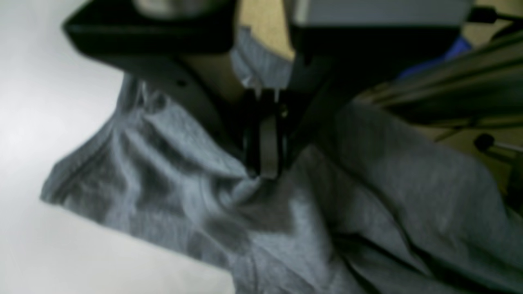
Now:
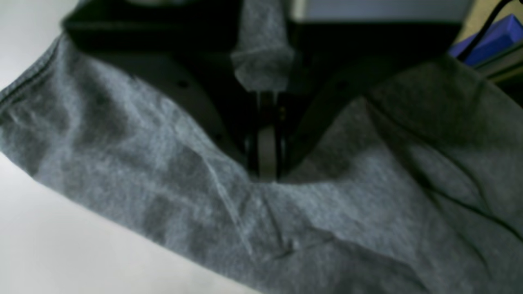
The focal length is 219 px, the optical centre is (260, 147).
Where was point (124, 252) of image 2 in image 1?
[141, 253]
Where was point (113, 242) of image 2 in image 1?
[132, 246]
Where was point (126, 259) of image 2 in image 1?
[143, 258]
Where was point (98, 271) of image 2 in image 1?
[121, 268]
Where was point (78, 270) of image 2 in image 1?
[105, 269]
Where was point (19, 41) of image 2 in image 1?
[28, 87]
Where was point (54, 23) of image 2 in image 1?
[61, 73]
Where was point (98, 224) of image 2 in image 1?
[119, 234]
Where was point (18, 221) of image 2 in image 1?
[48, 237]
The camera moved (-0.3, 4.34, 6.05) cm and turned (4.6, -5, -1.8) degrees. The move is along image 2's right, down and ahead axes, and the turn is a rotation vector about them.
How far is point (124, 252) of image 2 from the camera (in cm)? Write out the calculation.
Same point in image 1: (141, 253)
Lens distortion: small
Without the rotation = (141, 253) rotated by (-4.6, 5, 1.8) degrees = (157, 267)
Parallax in x = 157 - 124 = 33 px
Pixels from centre = 157 - 260 = -103 px
Depth = (focal length * move right - pixels from centre * move ahead) / parallax = (219 * (-0.3) - (-103) * 6.05) / 33 = (-65.7 - (-623.15)) / 33 = 557.45 / 33 = 16.9 cm
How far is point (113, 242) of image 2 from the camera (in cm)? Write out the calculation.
Same point in image 1: (132, 246)
Lens distortion: small
Without the rotation = (132, 246) rotated by (-4.6, 5, 1.8) degrees = (149, 259)
Parallax in x = 149 - 113 = 36 px
Pixels from centre = 149 - 260 = -111 px
Depth = (focal length * move right - pixels from centre * move ahead) / parallax = (219 * (-0.3) - (-111) * 6.05) / 36 = (-65.7 - (-671.55)) / 36 = 605.85 / 36 = 16.8 cm
